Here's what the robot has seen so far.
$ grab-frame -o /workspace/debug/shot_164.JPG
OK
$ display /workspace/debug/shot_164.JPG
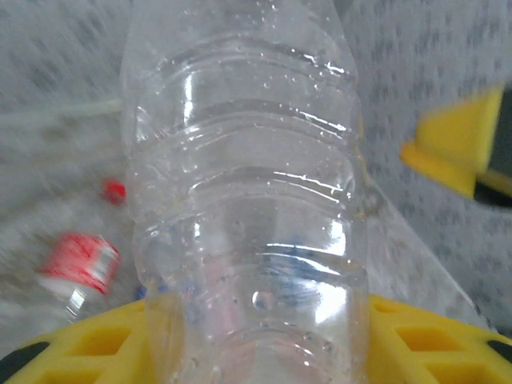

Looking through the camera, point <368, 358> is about 72 millimetres away.
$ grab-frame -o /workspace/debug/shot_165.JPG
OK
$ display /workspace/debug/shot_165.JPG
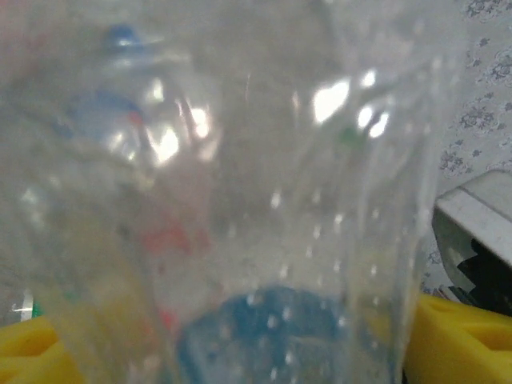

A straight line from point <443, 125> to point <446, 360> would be 607 millimetres long.
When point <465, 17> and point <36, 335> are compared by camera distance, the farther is point <465, 17>.
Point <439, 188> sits 591 millimetres from the camera.
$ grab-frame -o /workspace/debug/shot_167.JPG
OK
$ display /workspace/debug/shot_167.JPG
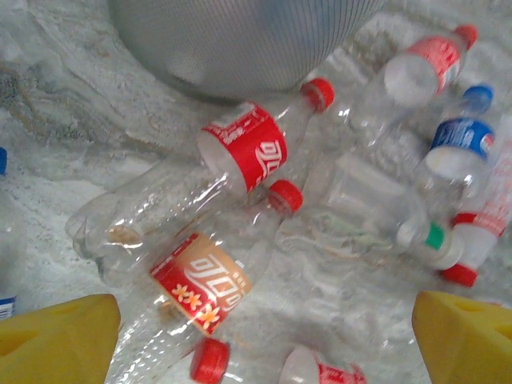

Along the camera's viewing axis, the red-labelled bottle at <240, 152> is 228 millimetres out.
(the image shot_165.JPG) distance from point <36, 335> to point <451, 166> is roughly 649 millimetres
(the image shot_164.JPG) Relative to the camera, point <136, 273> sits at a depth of 371 millimetres.
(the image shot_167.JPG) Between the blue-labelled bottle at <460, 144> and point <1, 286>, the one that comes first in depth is point <1, 286>.
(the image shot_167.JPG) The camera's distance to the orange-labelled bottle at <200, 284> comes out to 202 millimetres.
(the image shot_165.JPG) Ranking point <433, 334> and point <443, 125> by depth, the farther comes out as point <443, 125>.
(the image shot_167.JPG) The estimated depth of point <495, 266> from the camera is 377 millimetres.
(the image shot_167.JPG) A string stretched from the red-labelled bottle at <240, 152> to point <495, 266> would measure 356 millimetres.
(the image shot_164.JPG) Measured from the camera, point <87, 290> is 292 millimetres away.
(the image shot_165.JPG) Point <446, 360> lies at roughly 68 millimetres from the camera.
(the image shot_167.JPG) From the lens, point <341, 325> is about 296 millimetres away.
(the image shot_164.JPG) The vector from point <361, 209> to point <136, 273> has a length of 407 millimetres.
